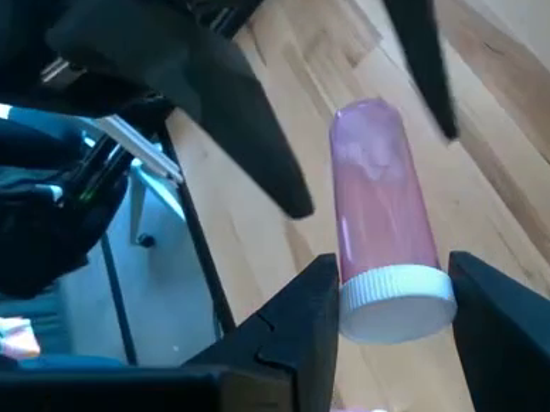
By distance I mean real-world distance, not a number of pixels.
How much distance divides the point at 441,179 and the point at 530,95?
0.10 meters

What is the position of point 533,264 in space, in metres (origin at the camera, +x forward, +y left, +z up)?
(0.311, -0.189, -0.043)

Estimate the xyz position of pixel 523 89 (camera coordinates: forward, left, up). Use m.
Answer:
(0.329, -0.194, 0.091)

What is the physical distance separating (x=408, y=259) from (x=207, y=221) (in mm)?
496

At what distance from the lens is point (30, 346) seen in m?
2.25

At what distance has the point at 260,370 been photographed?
0.190ft

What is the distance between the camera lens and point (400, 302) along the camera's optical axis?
8.9 cm

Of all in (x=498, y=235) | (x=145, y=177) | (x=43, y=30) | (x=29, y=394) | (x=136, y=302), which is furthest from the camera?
(x=136, y=302)

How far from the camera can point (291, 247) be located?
478mm

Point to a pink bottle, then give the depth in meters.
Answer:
[380, 214], 0.105 meters

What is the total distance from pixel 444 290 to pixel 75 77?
134 mm

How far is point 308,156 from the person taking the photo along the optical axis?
1.569 feet

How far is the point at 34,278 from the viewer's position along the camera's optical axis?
1.51 metres

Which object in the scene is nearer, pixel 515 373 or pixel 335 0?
pixel 515 373

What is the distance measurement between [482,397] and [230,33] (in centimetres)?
57.7

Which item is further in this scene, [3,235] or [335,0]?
[3,235]

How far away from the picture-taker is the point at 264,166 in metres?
0.14

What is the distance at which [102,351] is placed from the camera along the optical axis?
2308 mm
